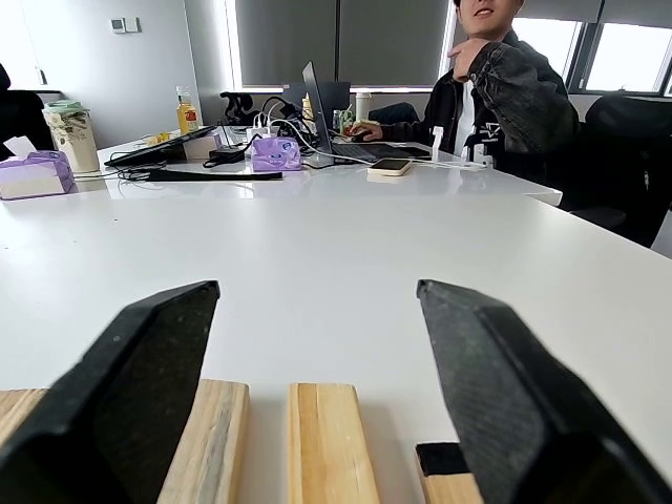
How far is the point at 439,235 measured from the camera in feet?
1.265

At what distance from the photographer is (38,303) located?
0.833ft

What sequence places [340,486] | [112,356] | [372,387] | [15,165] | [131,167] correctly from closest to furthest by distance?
[112,356], [340,486], [372,387], [15,165], [131,167]

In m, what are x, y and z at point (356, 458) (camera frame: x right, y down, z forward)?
(0.011, 0.076, 0.130)

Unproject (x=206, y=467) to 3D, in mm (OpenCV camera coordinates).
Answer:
(-47, 75, 121)

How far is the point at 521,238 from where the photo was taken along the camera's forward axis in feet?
1.232

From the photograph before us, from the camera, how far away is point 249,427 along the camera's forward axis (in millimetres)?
156

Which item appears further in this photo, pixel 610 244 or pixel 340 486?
pixel 610 244

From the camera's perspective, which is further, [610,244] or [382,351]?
[610,244]

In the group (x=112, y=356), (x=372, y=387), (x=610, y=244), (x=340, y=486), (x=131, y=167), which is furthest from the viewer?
(x=131, y=167)

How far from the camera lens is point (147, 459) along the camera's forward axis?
64 millimetres

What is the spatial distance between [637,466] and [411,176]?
2.240 feet

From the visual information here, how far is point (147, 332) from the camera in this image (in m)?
0.066

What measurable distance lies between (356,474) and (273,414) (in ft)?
0.186

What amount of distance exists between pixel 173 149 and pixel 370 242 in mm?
682

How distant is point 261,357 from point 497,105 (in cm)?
83.0

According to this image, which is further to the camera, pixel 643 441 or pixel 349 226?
pixel 349 226

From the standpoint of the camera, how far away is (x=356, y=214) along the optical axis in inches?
17.79

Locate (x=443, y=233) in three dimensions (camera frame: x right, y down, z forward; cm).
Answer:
(13.8, -4.4, 38.9)

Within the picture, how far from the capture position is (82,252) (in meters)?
0.342

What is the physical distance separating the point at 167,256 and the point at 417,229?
0.290m

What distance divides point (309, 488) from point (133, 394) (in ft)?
0.290

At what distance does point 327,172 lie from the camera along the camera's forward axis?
2.314ft
